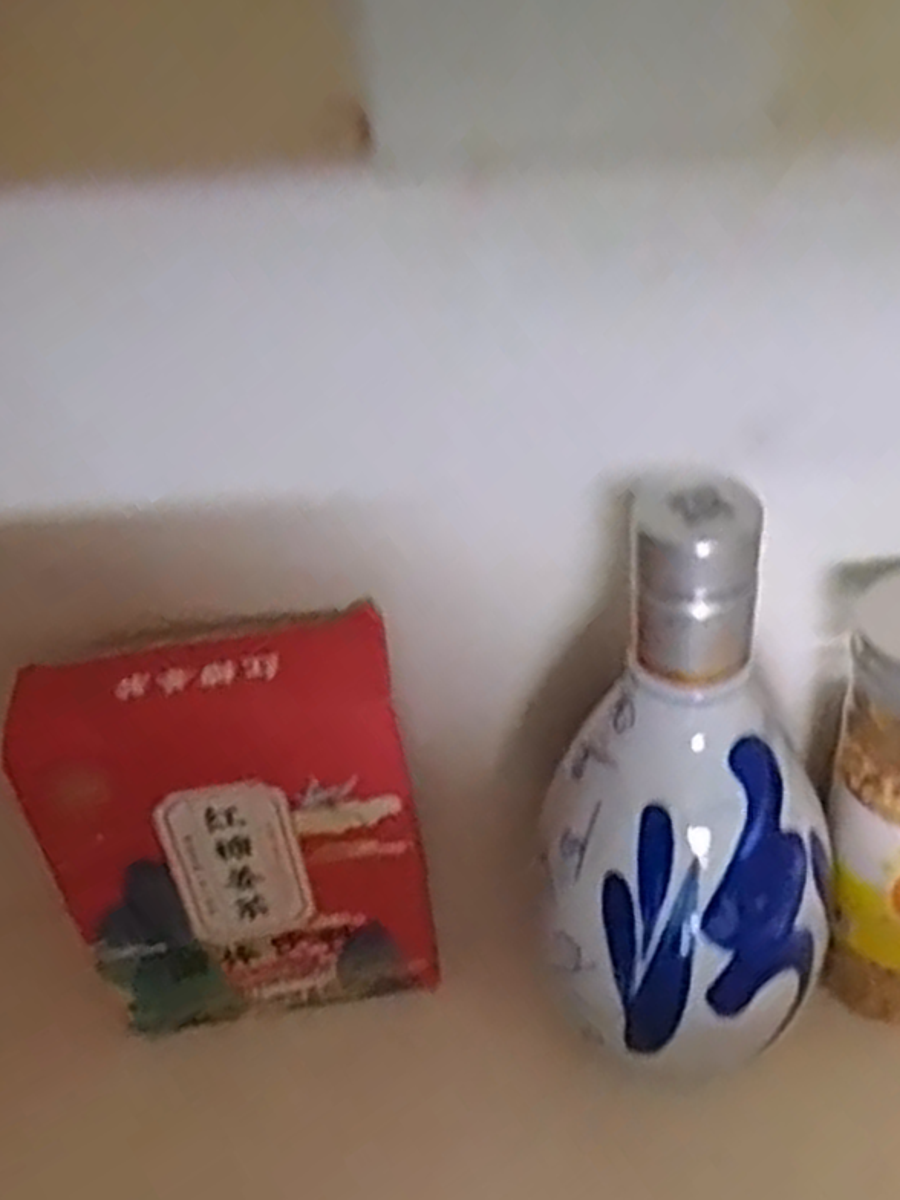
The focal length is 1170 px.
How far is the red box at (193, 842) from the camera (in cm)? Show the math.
Edge pixels: (25, 821), (406, 754)
Actual size: about 12.5 cm
Size in the image = sqrt((406 - 25)^2 + (821 - 754)^2) = 387 px
Distance from the camera = focal length * actual size / size in the image = 1170 * 12.5 / 387 = 37.8 cm
